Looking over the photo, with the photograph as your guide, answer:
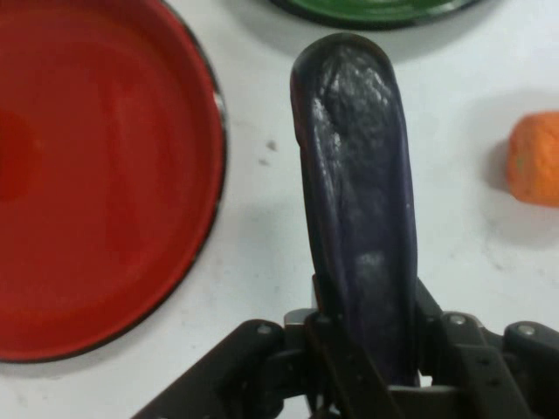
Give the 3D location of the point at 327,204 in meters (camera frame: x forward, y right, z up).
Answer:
(0.154, 0.014, 0.001)

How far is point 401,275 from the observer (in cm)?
15.6

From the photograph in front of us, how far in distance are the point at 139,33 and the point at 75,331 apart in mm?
190

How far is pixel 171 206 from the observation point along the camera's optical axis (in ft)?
1.100

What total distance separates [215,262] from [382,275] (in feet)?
0.638

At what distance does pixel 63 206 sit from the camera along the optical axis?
1.134 feet

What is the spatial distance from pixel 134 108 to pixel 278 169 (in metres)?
0.101

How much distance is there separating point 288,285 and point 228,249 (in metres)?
0.044

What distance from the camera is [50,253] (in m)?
0.344

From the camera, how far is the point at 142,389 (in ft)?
1.104

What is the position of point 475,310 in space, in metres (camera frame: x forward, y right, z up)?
(0.319, 0.117, -0.061)

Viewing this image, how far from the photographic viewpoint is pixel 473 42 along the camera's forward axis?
328mm

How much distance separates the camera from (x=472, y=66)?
327mm

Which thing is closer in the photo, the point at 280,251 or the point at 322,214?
the point at 322,214

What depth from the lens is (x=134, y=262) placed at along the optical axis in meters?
0.337

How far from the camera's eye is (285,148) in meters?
0.336

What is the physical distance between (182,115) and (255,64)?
0.057m

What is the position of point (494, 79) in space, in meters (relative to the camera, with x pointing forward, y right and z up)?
(0.325, 0.131, 0.079)

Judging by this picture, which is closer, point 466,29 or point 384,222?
point 384,222

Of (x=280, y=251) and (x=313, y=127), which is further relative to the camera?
(x=280, y=251)

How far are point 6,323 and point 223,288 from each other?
5.41 inches
